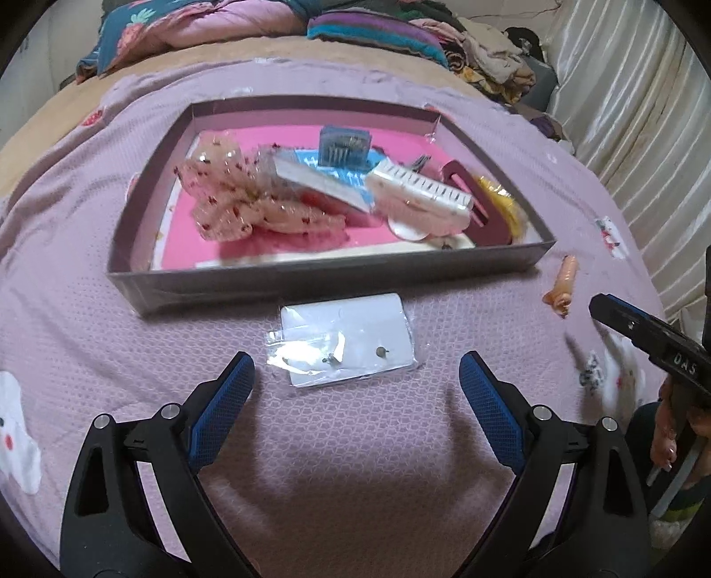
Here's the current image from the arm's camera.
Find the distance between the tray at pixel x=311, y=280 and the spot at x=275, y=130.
20.8 cm

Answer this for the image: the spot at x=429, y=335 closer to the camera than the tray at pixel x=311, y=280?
No

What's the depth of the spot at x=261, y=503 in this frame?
8.8 cm

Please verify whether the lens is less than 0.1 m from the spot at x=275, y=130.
No

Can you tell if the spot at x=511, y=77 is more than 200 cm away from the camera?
No

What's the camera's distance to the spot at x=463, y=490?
10.6 cm

